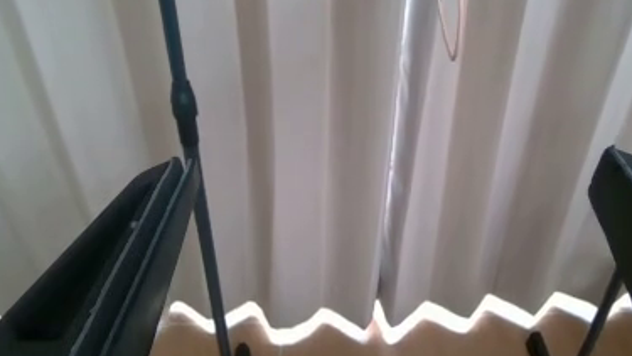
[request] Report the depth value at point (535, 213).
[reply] 126 centimeters
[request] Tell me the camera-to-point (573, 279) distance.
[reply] 144 centimeters
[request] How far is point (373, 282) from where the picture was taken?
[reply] 134 centimeters
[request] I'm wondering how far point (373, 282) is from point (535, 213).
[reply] 42 centimeters
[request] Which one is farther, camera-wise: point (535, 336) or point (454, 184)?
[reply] Point (535, 336)
